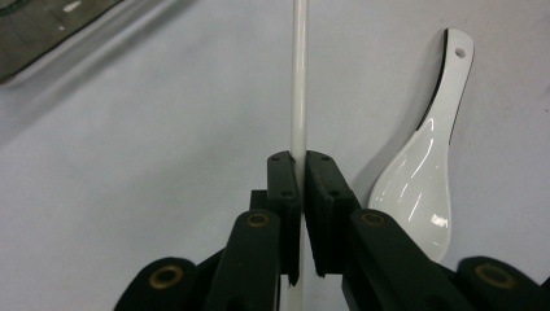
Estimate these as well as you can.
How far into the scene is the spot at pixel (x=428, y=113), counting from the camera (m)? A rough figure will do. 0.15
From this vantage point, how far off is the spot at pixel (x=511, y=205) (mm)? 155
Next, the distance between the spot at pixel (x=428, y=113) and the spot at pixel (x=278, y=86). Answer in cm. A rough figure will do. 8
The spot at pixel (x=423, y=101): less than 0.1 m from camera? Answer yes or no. no
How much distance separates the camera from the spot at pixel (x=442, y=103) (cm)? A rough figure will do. 15
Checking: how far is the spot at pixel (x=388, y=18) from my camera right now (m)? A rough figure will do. 0.16
